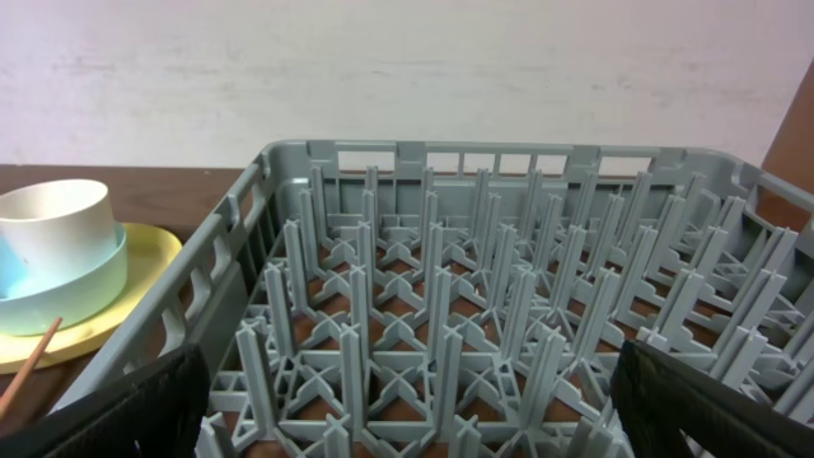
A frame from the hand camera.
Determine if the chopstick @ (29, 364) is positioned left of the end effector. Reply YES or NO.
YES
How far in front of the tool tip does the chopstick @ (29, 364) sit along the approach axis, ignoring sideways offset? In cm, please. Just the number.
13
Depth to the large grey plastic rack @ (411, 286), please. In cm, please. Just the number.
35
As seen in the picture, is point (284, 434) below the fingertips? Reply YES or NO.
YES
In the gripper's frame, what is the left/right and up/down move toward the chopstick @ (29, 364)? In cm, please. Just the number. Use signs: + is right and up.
(-24, -12)
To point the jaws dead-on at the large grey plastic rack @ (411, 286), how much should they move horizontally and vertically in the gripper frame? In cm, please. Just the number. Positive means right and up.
(1, -12)
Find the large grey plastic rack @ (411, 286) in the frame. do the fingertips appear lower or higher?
lower
